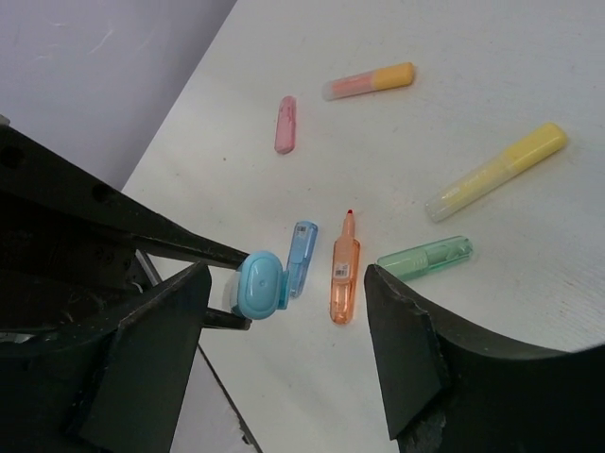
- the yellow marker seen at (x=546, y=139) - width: 0.021 m.
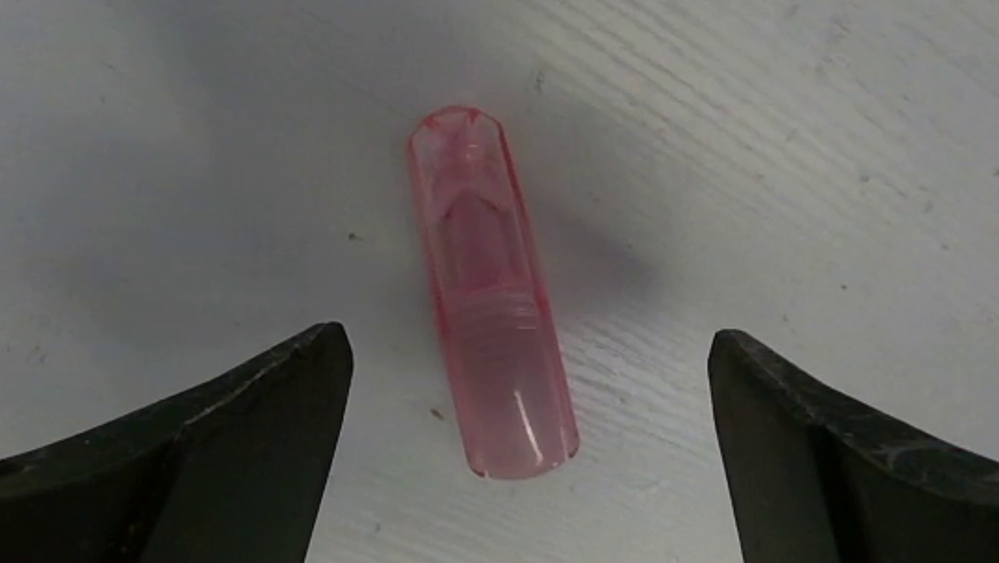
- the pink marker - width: 0.024 m.
